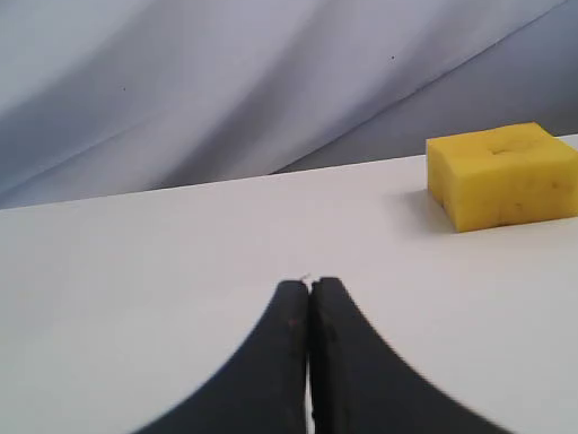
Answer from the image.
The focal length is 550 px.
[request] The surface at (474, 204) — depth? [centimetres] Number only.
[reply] 47.6
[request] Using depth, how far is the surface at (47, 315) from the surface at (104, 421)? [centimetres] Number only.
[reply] 14.6
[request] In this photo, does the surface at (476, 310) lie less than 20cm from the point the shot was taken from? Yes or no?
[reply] no
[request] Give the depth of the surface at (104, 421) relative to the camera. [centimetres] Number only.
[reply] 36.1
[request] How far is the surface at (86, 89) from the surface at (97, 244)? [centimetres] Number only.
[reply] 34.5
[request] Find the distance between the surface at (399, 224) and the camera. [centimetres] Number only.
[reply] 51.5
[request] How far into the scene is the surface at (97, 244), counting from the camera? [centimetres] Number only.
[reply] 56.6
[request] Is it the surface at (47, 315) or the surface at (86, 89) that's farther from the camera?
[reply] surface at (86, 89)
